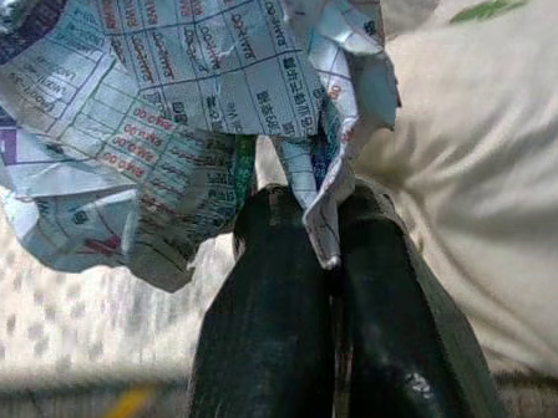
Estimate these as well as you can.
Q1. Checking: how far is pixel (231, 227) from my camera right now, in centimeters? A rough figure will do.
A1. 10

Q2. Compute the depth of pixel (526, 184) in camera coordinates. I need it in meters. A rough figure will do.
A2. 0.23

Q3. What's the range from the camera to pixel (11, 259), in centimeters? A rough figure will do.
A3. 34

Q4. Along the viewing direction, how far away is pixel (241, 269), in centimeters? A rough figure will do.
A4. 7

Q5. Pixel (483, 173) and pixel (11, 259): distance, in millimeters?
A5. 295

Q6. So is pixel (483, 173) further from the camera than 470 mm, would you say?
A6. no

